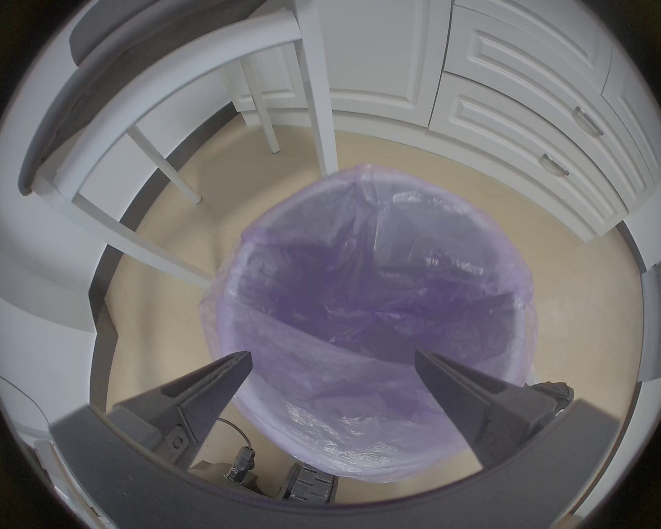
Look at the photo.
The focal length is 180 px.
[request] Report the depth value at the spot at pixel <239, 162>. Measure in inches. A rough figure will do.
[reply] 22
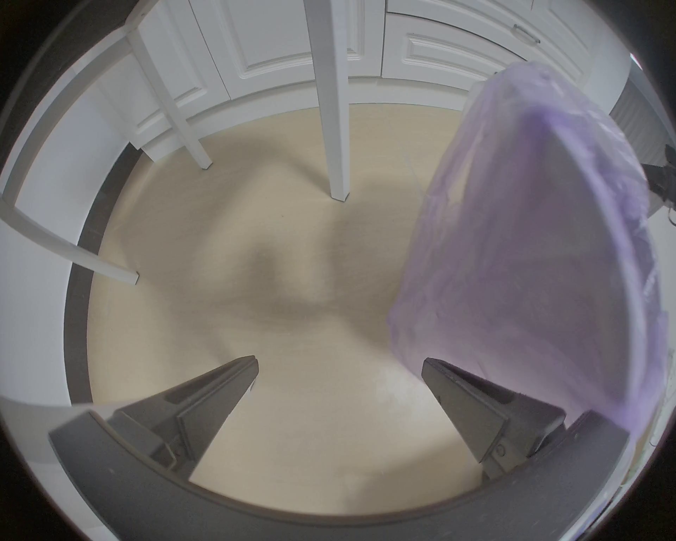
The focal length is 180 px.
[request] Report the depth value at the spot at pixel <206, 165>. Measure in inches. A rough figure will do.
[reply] 14
